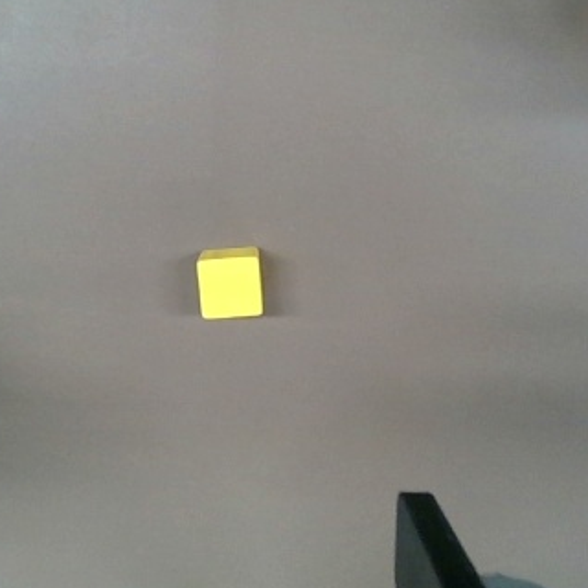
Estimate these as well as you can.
Prompt: Is the gap between the fingertips and the small bright yellow cube at 226,274 smaller than 20 cm? Answer yes or no.
Response: no

